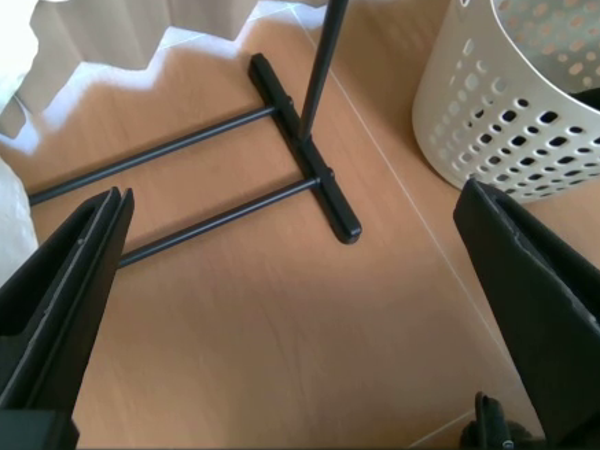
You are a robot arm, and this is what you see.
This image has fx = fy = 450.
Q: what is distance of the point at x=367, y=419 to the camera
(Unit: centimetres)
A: 69.9
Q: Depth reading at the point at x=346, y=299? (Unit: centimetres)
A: 75.9
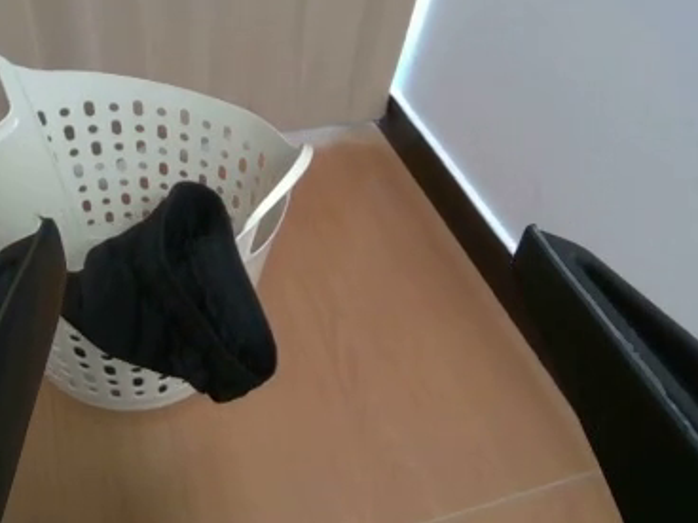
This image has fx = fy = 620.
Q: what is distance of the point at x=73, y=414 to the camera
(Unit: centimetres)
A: 83.3
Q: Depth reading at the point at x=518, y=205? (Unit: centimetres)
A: 108.4
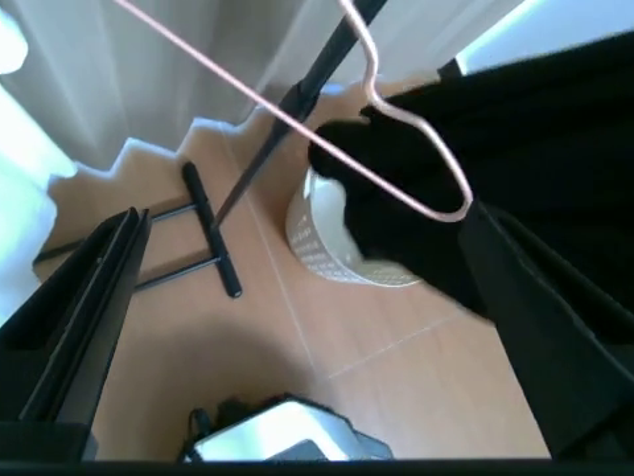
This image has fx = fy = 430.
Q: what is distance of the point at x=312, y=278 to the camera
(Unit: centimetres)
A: 130.9
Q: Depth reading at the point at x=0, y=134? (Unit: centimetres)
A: 49.6
